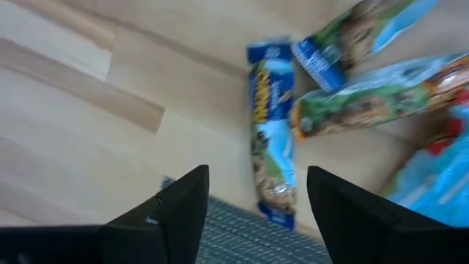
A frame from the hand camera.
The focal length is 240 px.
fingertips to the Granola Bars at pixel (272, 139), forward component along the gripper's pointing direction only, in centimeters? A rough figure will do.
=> 5 cm.
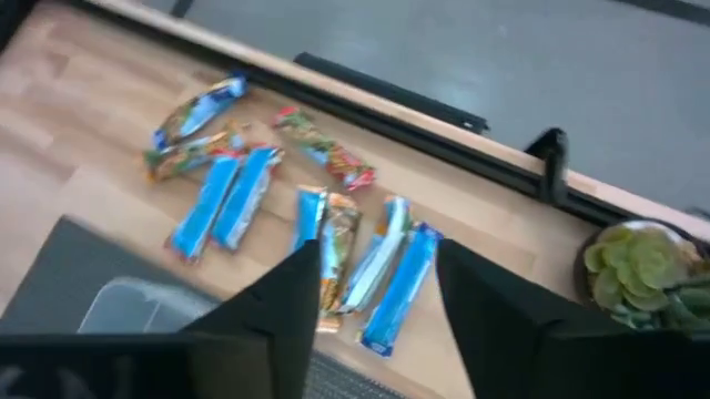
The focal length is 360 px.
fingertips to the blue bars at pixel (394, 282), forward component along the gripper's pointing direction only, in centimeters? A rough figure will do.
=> 20 cm.
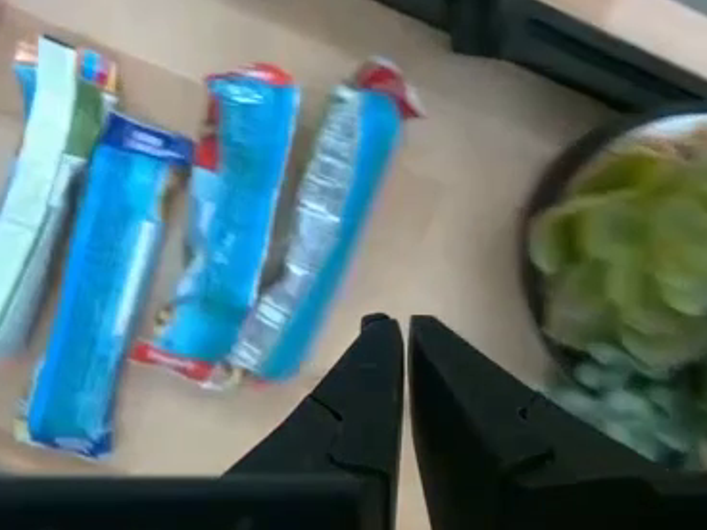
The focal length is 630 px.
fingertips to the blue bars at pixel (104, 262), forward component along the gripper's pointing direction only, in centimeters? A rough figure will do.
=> 11 cm.
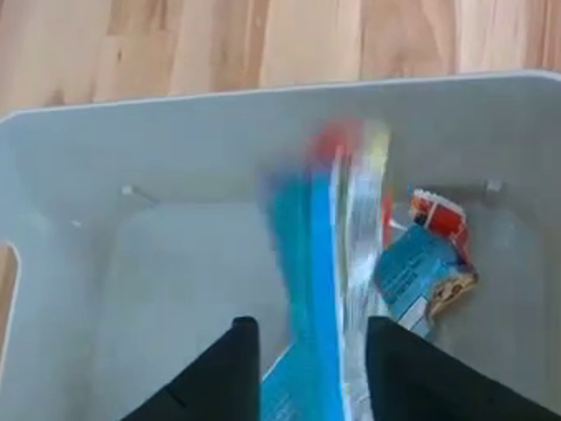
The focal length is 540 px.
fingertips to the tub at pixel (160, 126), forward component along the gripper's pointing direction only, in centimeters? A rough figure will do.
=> 8 cm.
